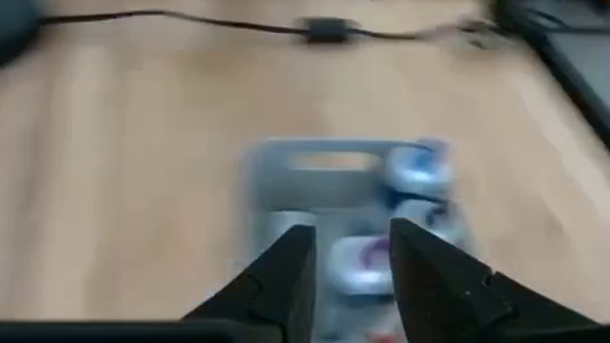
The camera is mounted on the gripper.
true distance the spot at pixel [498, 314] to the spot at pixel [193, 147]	32.5 centimetres
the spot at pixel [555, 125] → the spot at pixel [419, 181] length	29.0 centimetres
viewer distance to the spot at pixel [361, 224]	32.3 centimetres
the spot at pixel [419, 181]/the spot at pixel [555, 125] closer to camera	the spot at pixel [419, 181]
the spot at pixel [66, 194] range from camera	31.6 centimetres
